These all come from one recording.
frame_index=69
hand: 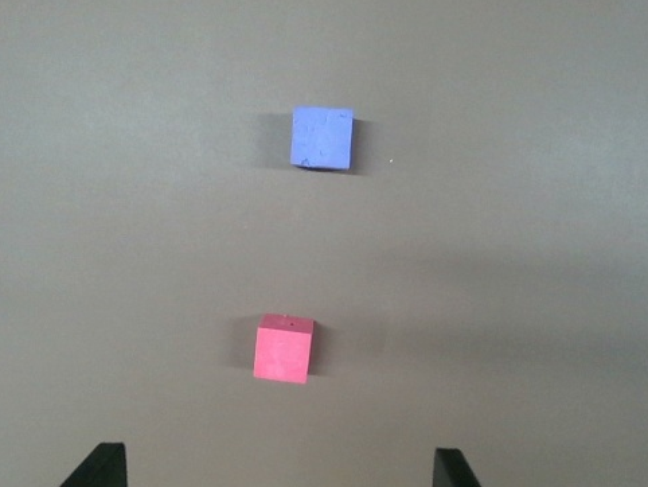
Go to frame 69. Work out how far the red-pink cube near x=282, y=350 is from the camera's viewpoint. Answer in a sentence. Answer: Along the camera's viewing axis, the red-pink cube near x=282, y=350 is 0.571 m out.
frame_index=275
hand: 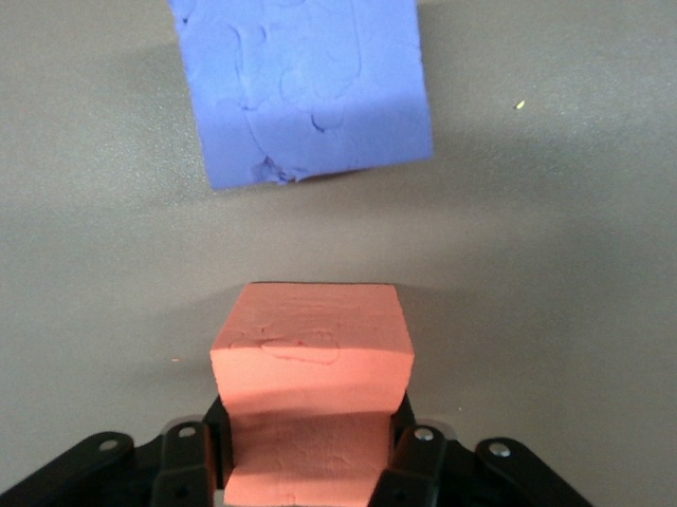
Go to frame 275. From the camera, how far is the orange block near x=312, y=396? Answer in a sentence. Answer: The photo places the orange block near x=312, y=396 at a depth of 0.128 m.
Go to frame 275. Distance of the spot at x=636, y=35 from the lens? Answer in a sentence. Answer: The z-distance from the camera to the spot at x=636, y=35 is 0.157 m.
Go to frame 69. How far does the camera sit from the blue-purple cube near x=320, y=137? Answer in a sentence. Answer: From where the picture was taken, the blue-purple cube near x=320, y=137 is about 0.543 m away.
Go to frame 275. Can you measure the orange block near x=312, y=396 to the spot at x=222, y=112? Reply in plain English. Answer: Straight-line distance, the orange block near x=312, y=396 to the spot at x=222, y=112: 0.087 m.
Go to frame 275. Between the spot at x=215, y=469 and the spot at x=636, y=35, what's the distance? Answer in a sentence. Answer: The spot at x=215, y=469 and the spot at x=636, y=35 are 0.217 m apart.
